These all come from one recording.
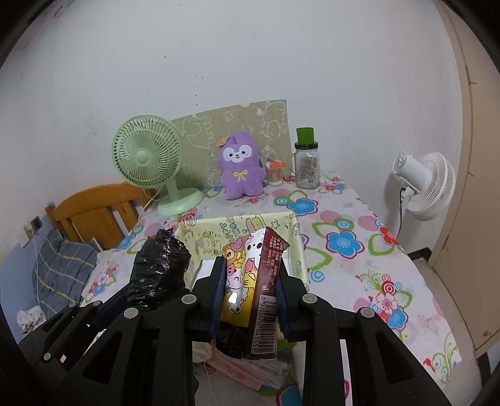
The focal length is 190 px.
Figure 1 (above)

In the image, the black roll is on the left.
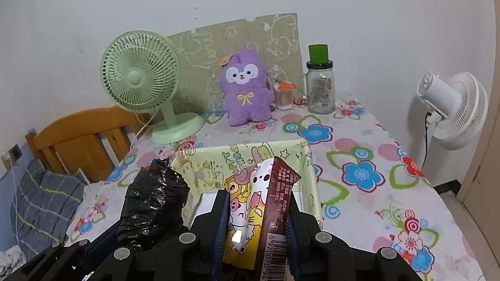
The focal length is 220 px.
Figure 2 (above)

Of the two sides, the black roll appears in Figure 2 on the left.
